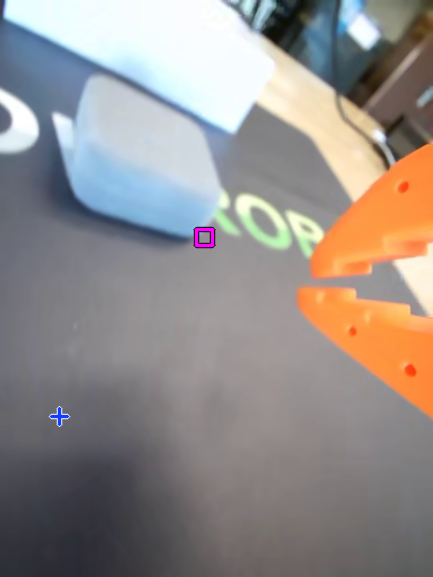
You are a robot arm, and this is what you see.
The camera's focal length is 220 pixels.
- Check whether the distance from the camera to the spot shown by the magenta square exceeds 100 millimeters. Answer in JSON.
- {"result": true}
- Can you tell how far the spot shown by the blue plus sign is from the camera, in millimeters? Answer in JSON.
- {"result_mm": 101}
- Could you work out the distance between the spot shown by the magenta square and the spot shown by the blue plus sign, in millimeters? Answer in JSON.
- {"result_mm": 154}
